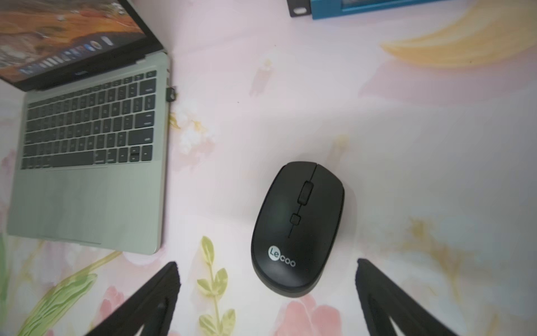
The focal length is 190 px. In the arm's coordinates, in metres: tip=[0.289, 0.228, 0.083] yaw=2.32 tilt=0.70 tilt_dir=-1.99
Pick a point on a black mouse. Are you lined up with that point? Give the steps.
Black mouse: at (296, 230)
Going straight down, the gripper lands at: (284, 251)
Error right in the image: about 0.009 m
Error up in the image: about 0.014 m
Image right, in the arm's axes = (cos(yaw), sin(yaw)) = (cos(2.32), sin(2.32)) = (-0.681, 0.732)
Image up, in the arm's axes = (-sin(yaw), cos(yaw)) = (-0.732, -0.681)
Move = error right * image right + error up * image up = 0.009 * (-0.681, 0.732) + 0.014 * (-0.732, -0.681) = (-0.016, -0.003) m
Goal = tip + move = (0.289, 0.228) + (-0.016, -0.003) = (0.273, 0.225) m
Length of the move = sqrt((-0.016)^2 + (-0.003)^2) = 0.016 m
Lined up (within 0.02 m)? 0.016 < 0.02, so yes
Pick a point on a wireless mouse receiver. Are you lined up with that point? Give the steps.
Wireless mouse receiver: at (171, 93)
Going straight down, the gripper lands at: (284, 251)
Error right in the image: about -0.133 m
Error up in the image: about 0.142 m
Image right, in the arm's axes = (cos(yaw), sin(yaw)) = (cos(2.32), sin(2.32)) = (-0.681, 0.732)
Image up, in the arm's axes = (-sin(yaw), cos(yaw)) = (-0.732, -0.681)
Move = error right * image right + error up * image up = -0.133 * (-0.681, 0.732) + 0.142 * (-0.732, -0.681) = (-0.013, -0.194) m
Goal = tip + move = (0.289, 0.228) + (-0.013, -0.194) = (0.276, 0.034) m
Length of the move = sqrt((-0.013)^2 + (-0.194)^2) = 0.194 m
Lined up (within 0.02 m)? 0.194 >= 0.02, so no
